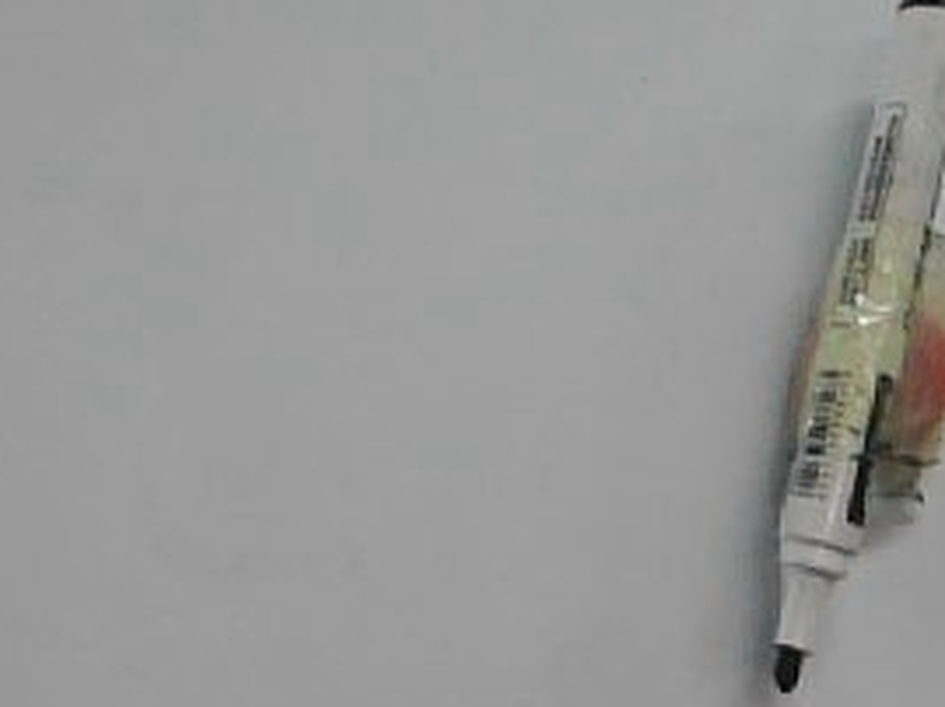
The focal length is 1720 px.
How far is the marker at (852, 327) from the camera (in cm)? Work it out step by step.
True size ≈ 1.6 cm
Edge pixels: (820, 319), (909, 342)
Size in the image = sqrt((909 - 820)^2 + (342 - 319)^2) = 92 px
Distance = focal length * true size / size in the image = 1720 * 1.6 / 92 = 29.9 cm
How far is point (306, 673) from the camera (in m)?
0.319
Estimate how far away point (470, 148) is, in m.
0.351
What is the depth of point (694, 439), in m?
0.330
